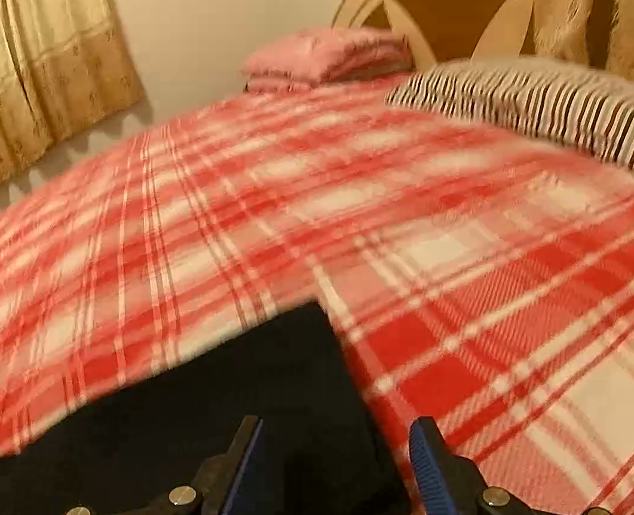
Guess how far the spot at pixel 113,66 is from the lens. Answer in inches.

64.8

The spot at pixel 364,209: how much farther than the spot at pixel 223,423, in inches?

7.6

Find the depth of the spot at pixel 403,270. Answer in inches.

9.2

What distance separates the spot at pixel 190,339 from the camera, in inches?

9.3

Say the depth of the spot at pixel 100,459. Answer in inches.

5.7

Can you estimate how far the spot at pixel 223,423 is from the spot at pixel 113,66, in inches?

87.4

